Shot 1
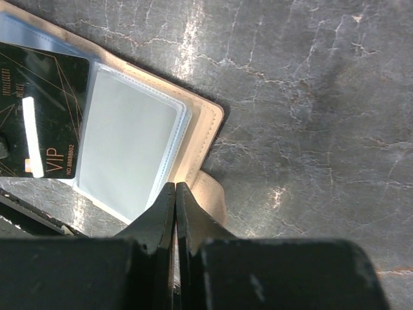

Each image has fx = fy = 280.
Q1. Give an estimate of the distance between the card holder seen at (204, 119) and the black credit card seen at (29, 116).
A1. 9.7 centimetres

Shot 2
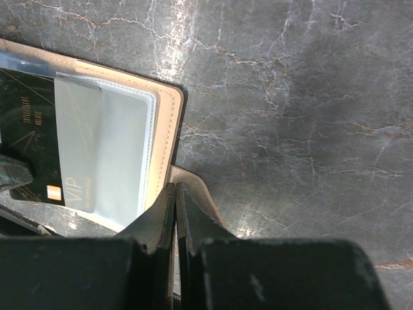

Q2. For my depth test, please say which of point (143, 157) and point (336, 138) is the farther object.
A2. Point (143, 157)

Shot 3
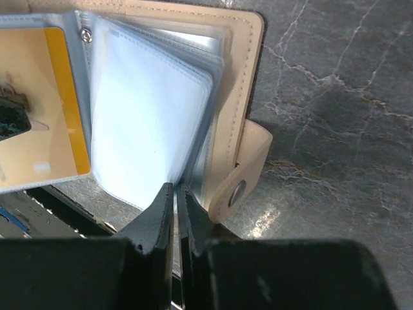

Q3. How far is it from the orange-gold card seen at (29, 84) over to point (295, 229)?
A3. 14.8 centimetres

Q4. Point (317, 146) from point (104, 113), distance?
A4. 10.3 centimetres

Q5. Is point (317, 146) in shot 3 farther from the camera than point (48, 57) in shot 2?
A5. No

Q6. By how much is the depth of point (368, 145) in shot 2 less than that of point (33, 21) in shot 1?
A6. 3.7 centimetres

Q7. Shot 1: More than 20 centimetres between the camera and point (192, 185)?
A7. No

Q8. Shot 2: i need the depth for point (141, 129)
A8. 13.9 centimetres

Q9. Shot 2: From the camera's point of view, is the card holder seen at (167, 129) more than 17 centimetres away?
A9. No

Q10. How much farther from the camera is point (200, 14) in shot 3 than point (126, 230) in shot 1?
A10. 2.8 centimetres

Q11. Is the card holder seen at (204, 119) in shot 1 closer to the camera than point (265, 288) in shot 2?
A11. No

